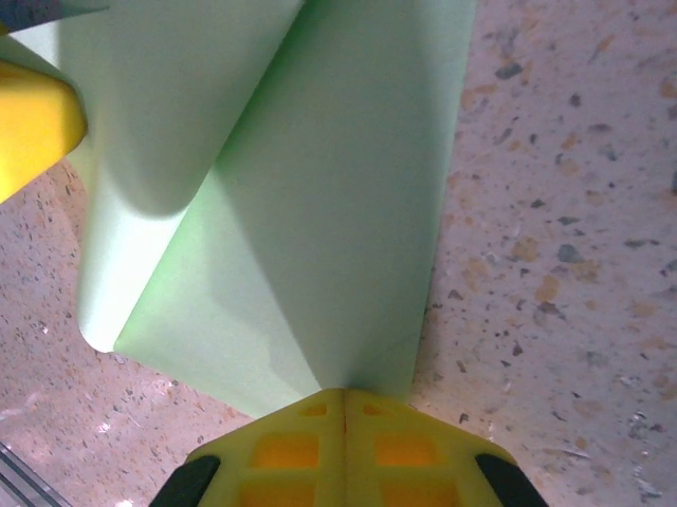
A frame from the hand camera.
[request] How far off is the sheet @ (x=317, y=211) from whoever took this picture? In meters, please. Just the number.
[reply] 0.080
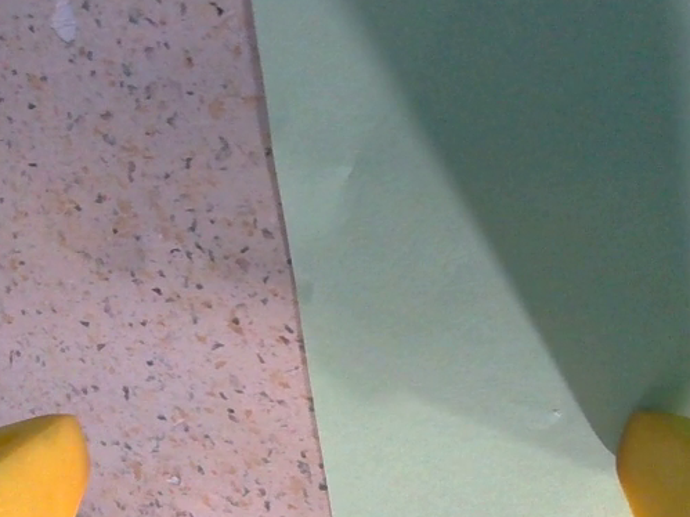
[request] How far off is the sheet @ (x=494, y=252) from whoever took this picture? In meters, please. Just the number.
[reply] 0.095
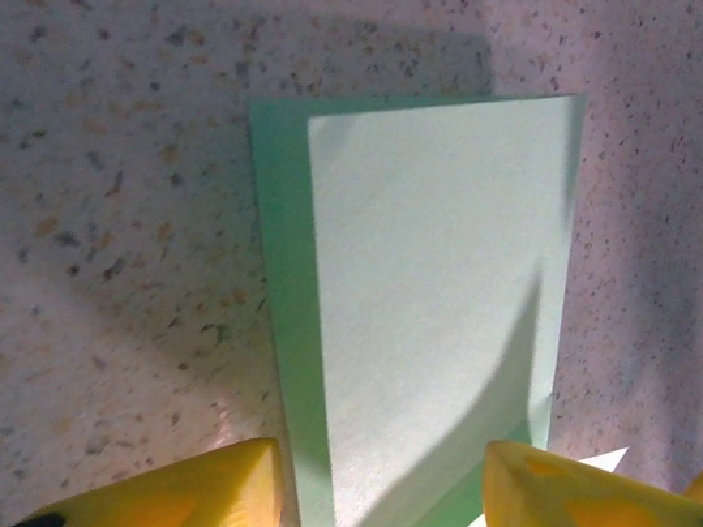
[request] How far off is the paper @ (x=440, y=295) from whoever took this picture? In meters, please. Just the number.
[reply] 0.104
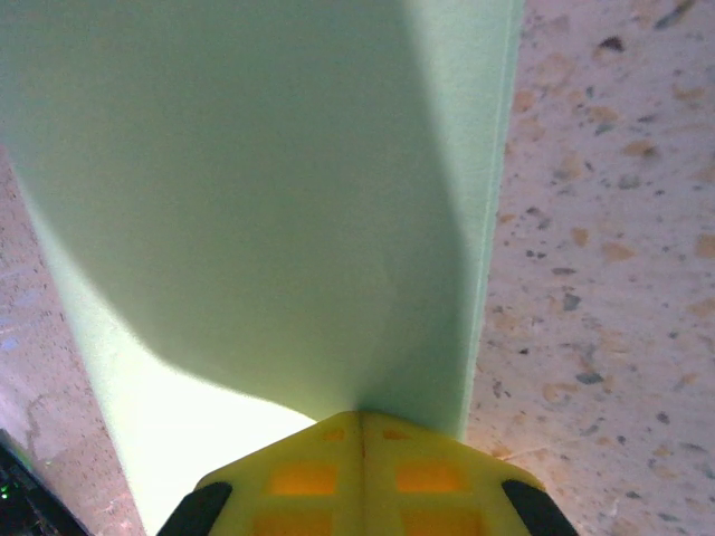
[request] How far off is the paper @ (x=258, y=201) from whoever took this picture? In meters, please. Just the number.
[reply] 0.083
